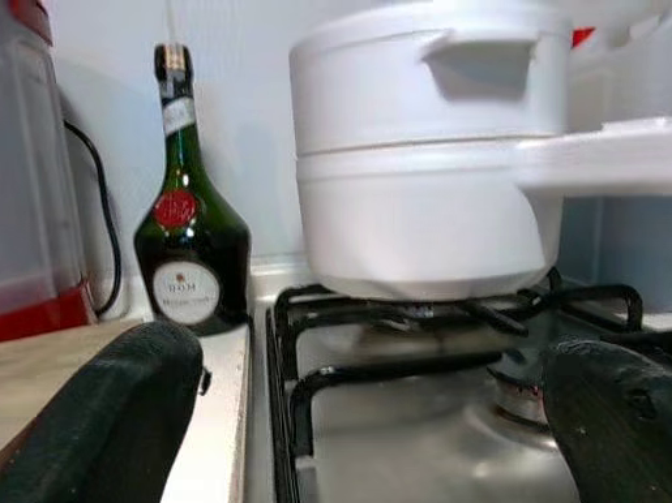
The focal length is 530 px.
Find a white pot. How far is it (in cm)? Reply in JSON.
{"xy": [454, 71], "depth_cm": 29.0}
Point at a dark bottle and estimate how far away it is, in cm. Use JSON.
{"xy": [191, 240], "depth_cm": 43.1}
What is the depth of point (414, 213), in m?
0.311
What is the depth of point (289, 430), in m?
0.230
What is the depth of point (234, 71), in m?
0.513
